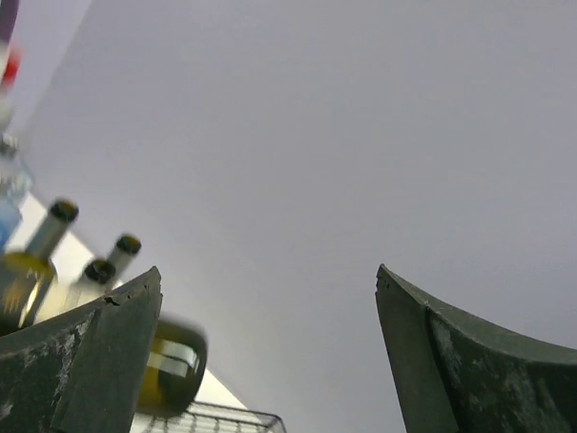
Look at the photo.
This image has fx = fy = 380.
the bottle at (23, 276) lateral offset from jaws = 0.159 meters to the left
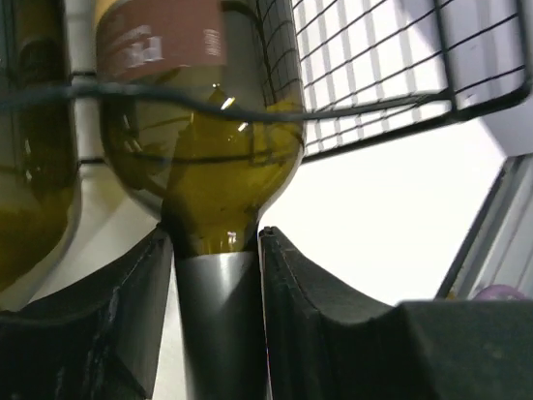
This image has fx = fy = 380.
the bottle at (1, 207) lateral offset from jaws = 0.060 meters to the left
